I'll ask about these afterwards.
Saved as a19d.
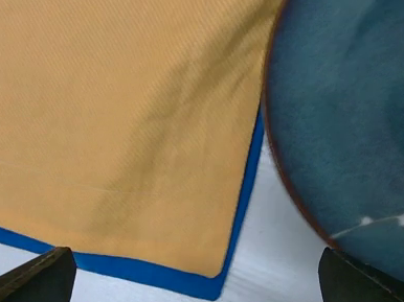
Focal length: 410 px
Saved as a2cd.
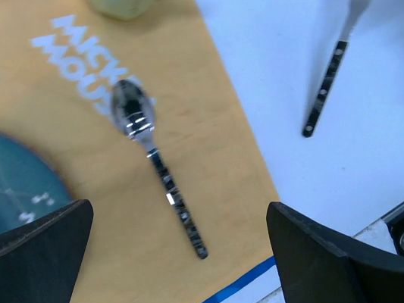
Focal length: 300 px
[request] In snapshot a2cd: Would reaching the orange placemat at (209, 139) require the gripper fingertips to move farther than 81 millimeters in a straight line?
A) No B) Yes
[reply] B)
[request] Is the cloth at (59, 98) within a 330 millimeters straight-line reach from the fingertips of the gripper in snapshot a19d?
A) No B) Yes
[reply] B)
